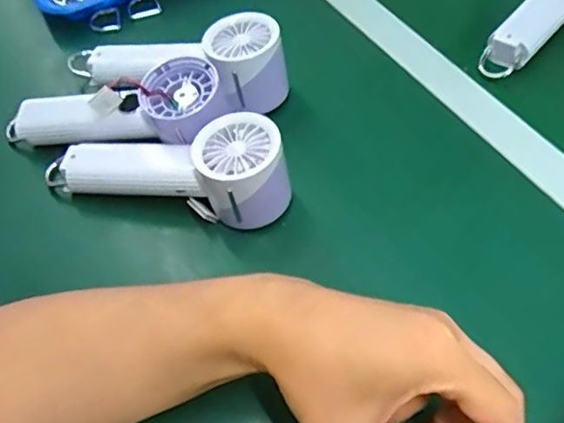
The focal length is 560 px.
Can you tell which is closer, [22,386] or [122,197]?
[22,386]

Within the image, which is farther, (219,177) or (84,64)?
(84,64)

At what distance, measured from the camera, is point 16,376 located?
31.3 centimetres

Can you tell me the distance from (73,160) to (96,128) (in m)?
0.031

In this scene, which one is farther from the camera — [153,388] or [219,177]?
[219,177]

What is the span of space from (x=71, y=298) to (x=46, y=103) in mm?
208

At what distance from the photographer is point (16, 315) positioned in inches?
12.90

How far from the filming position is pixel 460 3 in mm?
923

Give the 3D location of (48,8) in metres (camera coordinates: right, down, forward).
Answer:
(-0.227, -0.197, 0.539)

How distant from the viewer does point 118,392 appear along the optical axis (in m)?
0.316

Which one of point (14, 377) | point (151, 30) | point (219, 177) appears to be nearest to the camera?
point (14, 377)

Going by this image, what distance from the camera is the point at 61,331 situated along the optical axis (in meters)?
0.313

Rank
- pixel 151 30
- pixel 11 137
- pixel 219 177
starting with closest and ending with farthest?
pixel 219 177 < pixel 11 137 < pixel 151 30

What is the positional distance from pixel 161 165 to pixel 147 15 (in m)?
0.220

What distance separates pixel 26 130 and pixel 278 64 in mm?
215

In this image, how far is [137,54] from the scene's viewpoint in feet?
1.601

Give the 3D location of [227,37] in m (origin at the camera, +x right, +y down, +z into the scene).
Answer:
(-0.045, -0.143, 0.458)

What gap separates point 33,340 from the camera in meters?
0.313

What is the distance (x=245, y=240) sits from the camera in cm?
43.7

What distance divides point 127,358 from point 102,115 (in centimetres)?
21.1

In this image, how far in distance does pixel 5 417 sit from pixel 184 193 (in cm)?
18.2

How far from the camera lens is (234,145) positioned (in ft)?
1.300

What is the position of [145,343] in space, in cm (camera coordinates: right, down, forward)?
(-7.4, 7.1, 30.6)
